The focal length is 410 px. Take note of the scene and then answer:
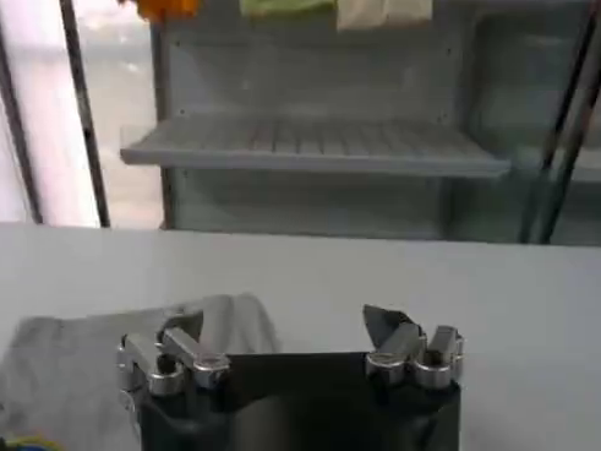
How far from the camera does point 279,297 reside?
0.33m

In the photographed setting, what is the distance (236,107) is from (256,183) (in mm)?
245

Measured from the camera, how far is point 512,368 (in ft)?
0.89

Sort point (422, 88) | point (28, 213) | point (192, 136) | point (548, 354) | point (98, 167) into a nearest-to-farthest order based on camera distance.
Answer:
point (548, 354) < point (98, 167) < point (192, 136) < point (422, 88) < point (28, 213)

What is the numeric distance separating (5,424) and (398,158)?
2.854ft

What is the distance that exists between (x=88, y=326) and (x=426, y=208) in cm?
119.8

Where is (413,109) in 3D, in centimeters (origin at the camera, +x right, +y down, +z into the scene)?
(34.0, -35.0, 125.7)

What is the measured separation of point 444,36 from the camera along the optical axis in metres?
1.17

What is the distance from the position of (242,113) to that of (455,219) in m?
0.76

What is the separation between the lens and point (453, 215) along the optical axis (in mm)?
1334

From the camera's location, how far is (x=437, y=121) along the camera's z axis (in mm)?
1264

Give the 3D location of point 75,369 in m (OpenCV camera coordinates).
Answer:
(-0.144, 0.092, 0.248)

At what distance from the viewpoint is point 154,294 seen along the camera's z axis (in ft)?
1.07

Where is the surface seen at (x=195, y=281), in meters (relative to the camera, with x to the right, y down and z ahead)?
(-0.091, 0.048, 0.346)

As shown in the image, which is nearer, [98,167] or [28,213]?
[98,167]

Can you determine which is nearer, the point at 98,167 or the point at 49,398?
the point at 49,398

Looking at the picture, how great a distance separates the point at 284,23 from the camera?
3.830ft

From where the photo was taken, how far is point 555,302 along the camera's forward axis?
0.34 meters

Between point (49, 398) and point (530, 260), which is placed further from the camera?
point (530, 260)

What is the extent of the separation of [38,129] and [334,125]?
120.3 cm

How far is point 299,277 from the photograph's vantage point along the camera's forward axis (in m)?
0.36

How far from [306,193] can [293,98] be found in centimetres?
29.6

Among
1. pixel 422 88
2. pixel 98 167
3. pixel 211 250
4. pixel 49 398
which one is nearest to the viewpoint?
pixel 49 398
